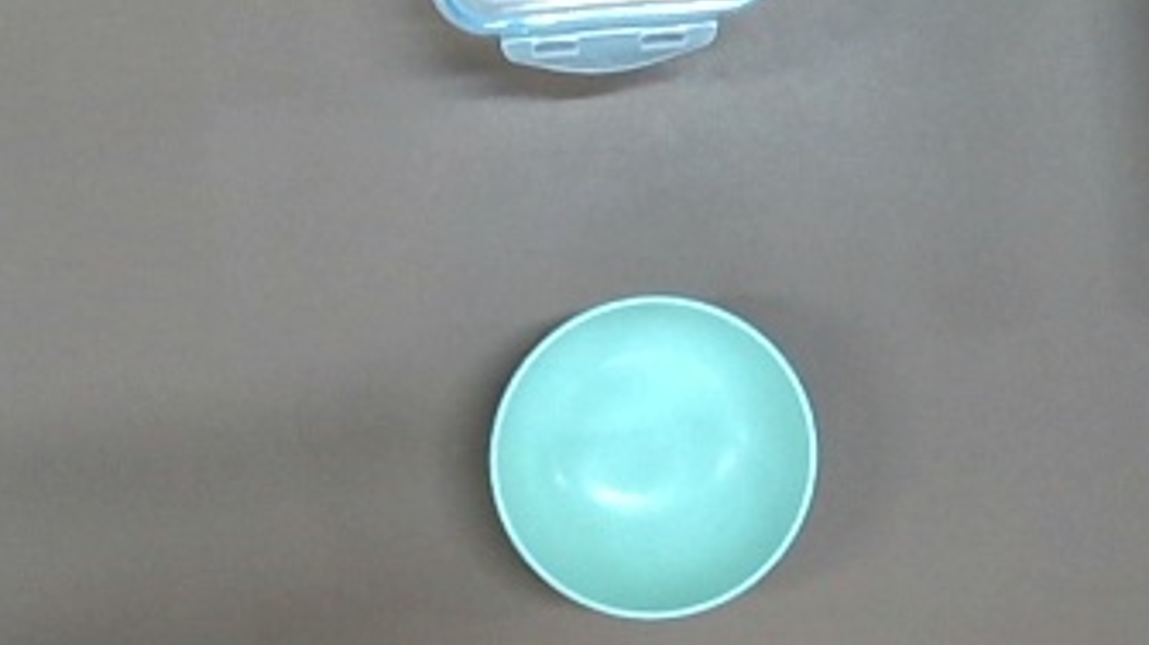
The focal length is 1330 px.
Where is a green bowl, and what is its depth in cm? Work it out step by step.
Location: (653, 451)
Opposite edges: (492, 459), (814, 459)
Size in pixels = 814 − 492 = 322 px
Real size ≈ 13.7 cm
Distance = focal length × real size / size in pixels = 1330 × 13.7 / 322 = 56.6 cm
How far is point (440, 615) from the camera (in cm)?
61.0
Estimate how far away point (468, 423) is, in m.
0.596
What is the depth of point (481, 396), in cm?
59.4
